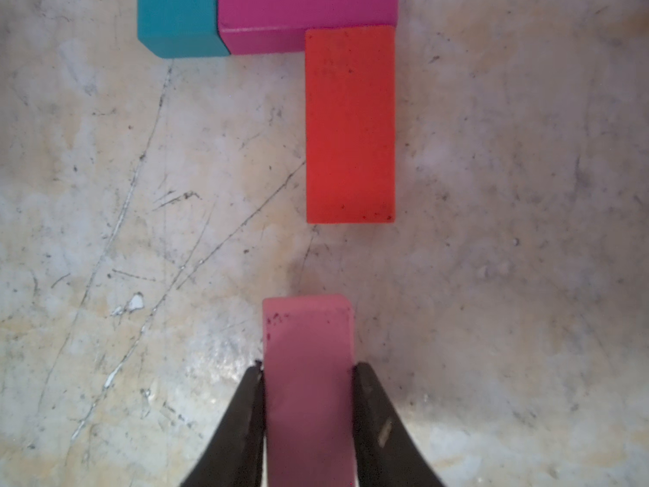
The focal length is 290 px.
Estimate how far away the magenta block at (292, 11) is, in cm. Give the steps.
Real size ~ 6.0 cm
Edge pixels: (217, 11), (397, 11)
Size in the image = 397 - 217 = 180 px
Distance from the camera = focal length * real size / size in the image = 290 * 6.0 / 180 = 9.7 cm
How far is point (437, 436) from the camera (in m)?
0.112
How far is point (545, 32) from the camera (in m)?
0.104
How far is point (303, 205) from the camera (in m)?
0.114
